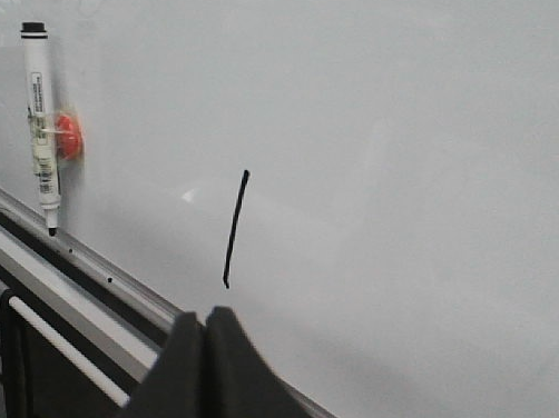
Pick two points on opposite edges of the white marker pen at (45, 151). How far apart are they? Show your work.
Physical size ≈ 13.8 cm
Edges: (33, 23), (53, 235)
Apparent size = sqrt((53 - 33)^2 + (235 - 23)^2) = 213 px
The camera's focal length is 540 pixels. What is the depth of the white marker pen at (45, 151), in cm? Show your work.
Distance from the camera = focal length * physical size / apparent size = 540 * 13.8 / 213 = 35.0 cm
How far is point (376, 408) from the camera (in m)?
0.244
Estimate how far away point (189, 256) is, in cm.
30.9
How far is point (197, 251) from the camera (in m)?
0.304
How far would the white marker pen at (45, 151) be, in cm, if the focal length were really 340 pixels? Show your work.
Distance from the camera = focal length * physical size / apparent size = 340 * 13.8 / 213 = 22.0 cm
